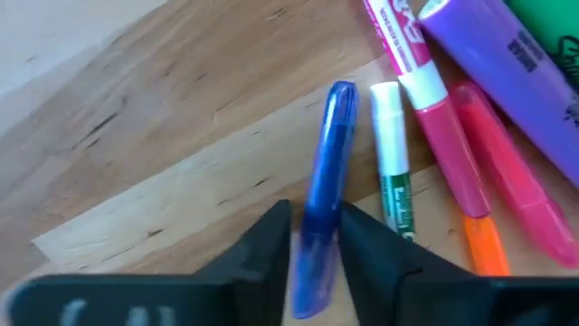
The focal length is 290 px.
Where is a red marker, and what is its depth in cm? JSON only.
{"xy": [447, 140], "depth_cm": 9.0}
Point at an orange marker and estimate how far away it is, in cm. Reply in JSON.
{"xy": [489, 257], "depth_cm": 11.1}
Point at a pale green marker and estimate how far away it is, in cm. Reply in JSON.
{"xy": [389, 128], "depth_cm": 8.7}
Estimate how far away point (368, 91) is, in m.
0.096
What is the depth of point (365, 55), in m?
0.092
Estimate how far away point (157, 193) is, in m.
0.102
